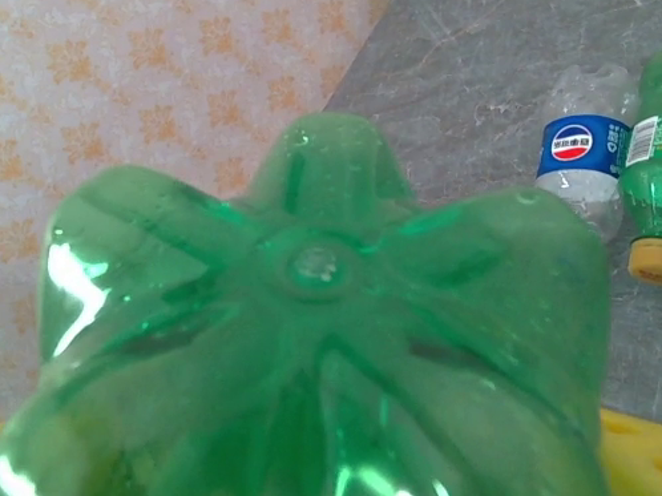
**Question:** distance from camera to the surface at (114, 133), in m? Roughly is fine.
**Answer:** I'd say 0.64 meters.

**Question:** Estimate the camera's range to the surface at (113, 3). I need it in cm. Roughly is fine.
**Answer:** Looks like 60 centimeters.

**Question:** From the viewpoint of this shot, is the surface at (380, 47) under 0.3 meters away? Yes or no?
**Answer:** no

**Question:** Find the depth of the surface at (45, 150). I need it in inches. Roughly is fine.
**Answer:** Estimated at 24 inches.

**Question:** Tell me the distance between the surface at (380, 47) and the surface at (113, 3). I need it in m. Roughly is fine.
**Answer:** Estimated: 0.34 meters.

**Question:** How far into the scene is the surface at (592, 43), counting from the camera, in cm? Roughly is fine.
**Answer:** 45 centimeters, roughly.

